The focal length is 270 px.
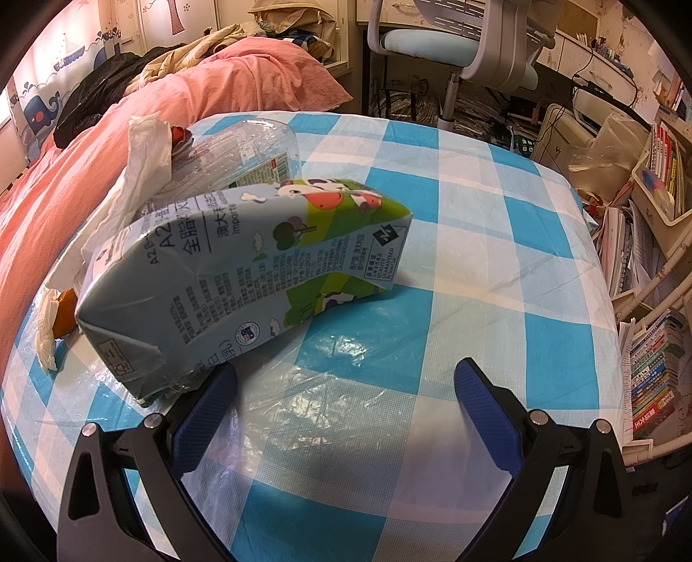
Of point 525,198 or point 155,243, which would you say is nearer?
point 155,243

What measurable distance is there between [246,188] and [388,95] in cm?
137.6

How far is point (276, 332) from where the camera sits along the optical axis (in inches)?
4.40

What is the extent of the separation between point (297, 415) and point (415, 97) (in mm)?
1438

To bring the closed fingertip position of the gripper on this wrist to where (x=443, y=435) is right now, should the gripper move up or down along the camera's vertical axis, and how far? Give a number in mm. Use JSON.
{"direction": "down", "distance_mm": 25}

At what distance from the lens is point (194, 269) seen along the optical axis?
0.069 metres

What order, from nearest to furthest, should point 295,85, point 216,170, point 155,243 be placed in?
point 155,243 → point 216,170 → point 295,85

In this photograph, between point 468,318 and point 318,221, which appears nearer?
point 318,221

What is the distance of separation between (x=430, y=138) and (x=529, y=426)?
0.874 feet

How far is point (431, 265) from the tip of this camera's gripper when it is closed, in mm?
71

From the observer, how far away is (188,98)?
28.9 centimetres

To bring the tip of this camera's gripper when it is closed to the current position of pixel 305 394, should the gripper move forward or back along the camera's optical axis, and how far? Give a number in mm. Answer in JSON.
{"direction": "back", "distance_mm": 22}

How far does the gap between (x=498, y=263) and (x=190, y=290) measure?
0.525 feet

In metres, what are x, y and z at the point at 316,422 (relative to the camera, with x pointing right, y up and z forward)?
(-0.012, -0.054, 0.100)

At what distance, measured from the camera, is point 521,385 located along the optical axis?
10.4 centimetres

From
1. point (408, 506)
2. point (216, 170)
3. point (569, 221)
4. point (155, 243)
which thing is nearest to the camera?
point (155, 243)

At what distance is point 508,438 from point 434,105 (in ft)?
4.879

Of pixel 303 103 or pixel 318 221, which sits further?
pixel 303 103

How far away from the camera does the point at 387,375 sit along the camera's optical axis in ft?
0.366

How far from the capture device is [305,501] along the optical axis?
81 mm

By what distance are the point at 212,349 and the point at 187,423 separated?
32 mm

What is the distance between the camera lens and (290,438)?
0.097m

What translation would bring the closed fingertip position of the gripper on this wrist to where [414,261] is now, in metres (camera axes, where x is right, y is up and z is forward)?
(0.038, 0.053, 0.017)

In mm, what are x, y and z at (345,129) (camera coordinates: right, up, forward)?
(-1, 169, 243)

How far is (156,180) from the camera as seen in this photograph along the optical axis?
0.088 meters

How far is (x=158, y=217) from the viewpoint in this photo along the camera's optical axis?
0.061 meters

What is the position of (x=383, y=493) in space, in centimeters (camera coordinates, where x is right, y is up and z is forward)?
(1.5, -8.1, 8.3)
